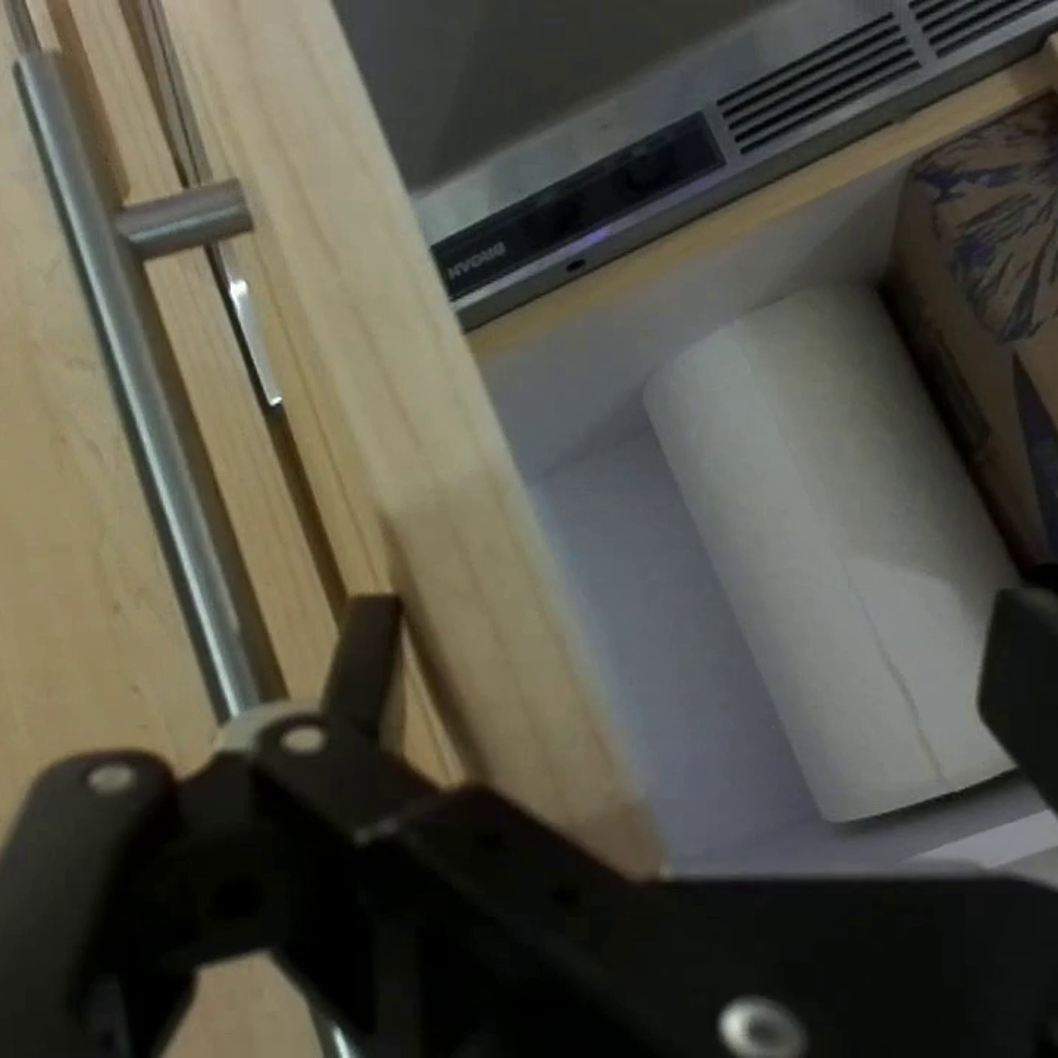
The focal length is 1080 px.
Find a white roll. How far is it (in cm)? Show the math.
Location: (838, 512)
Endpoints: (753, 313), (959, 788)
Size in pixels = √((959 − 753)² + (788 − 313)²) = 518 px
Real size ≈ 27.7 cm
Distance from the camera = focal length × real size ÷ size in pixels = 1080 × 27.7 ÷ 518 = 57.8 cm
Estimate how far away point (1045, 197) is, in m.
0.470
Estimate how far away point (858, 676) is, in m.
0.581
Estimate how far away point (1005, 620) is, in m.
0.156
